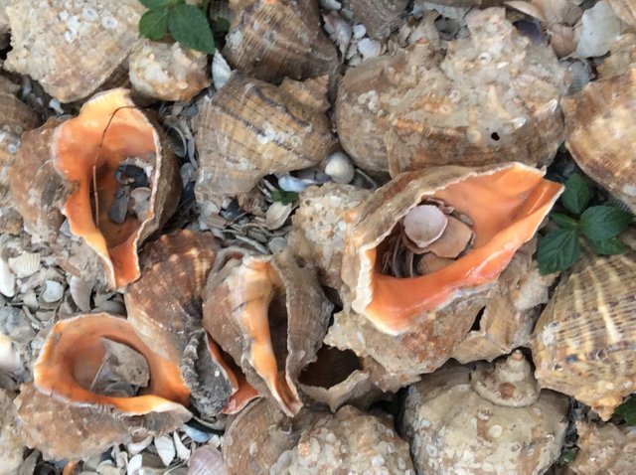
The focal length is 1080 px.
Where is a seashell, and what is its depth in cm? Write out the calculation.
Pixel: (455, 101)
Edge pixels: (336, 121), (566, 83)
Span in the image = sqrt((566 - 336)^2 + (121 - 83)^2) = 233 px
Actual span: about 9.8 cm
Depth = focal length * actual span / span in the image = 1080 * 9.8 / 233 = 45.4 cm
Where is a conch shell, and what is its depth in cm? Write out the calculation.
Pixel: (90, 177)
Edge pixels: (96, 276), (100, 93)
Span in the image = sqrt((100 - 96)^2 + (276 - 93)^2) = 183 px
Actual span: about 8.8 cm
Depth = focal length * actual span / span in the image = 1080 * 8.8 / 183 = 51.9 cm
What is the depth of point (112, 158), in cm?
54.1
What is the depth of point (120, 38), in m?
0.52
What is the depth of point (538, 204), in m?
0.45
